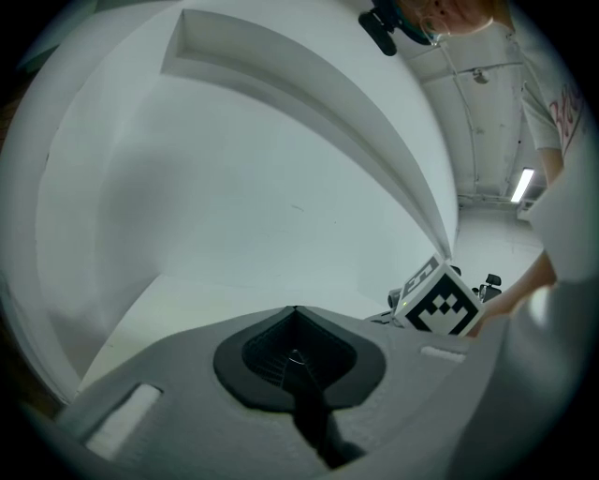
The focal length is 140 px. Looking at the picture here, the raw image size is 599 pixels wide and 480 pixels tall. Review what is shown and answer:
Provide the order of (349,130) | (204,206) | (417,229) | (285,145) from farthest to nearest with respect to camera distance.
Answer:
(417,229), (349,130), (285,145), (204,206)

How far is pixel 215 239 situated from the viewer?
1.115ft

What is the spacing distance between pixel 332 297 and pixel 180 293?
55.9 centimetres

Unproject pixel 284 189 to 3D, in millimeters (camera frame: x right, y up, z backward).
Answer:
(-42, 147, -412)

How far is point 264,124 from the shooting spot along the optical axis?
347mm

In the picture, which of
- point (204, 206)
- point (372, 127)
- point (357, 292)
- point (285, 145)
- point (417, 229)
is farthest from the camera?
point (417, 229)

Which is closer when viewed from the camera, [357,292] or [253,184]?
[253,184]

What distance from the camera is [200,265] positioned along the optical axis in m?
0.328

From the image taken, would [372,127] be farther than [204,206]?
Yes

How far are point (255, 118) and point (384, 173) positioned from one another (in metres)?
0.664

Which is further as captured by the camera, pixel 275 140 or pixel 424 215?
pixel 424 215

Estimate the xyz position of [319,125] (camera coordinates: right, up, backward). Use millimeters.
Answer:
(75, 414, -432)

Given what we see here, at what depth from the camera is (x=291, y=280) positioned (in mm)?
471

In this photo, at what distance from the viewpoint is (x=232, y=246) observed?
36.4 cm

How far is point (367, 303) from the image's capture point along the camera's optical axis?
0.738 m

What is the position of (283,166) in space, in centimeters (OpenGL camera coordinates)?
(-4.8, 21.8, -39.7)

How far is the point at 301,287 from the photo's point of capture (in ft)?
1.623

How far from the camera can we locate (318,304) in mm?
547

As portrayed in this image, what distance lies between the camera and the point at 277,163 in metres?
0.388

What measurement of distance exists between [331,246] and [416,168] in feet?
2.093

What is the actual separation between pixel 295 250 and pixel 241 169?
0.292 m

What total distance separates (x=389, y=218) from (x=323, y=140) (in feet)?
1.856

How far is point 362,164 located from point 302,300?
62.9 cm
